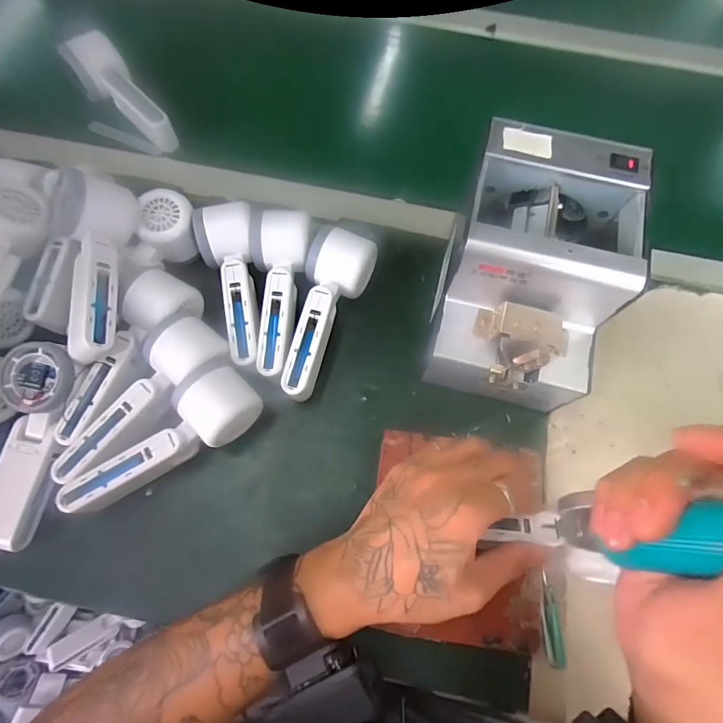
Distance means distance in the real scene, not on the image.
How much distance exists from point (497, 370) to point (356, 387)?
0.13m

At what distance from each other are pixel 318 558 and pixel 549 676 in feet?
0.70

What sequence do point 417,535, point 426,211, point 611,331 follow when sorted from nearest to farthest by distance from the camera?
point 417,535
point 611,331
point 426,211

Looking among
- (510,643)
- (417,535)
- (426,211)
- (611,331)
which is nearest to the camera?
(417,535)

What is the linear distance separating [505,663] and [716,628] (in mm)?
231

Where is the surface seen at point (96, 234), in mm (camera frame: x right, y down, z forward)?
(-226, -108, 363)

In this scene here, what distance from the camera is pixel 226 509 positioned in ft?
1.22

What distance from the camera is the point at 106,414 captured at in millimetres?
348

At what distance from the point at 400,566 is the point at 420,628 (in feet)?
0.29

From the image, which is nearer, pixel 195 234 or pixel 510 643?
pixel 510 643

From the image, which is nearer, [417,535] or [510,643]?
[417,535]

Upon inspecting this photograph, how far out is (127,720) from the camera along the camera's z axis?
246mm

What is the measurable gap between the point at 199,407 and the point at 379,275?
0.712 ft

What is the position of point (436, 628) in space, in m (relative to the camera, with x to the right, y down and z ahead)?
(0.053, 0.191, 0.300)

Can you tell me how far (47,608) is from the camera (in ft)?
2.41

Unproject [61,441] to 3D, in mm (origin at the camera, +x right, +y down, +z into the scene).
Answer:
(-240, 64, 342)

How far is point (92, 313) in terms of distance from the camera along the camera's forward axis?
13.36 inches

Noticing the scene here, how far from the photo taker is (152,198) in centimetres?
39.5

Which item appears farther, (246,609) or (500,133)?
(500,133)

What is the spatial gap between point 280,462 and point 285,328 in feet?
0.40

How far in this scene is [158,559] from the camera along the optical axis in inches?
14.51

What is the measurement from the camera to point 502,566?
269 mm

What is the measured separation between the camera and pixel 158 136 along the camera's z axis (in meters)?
0.47
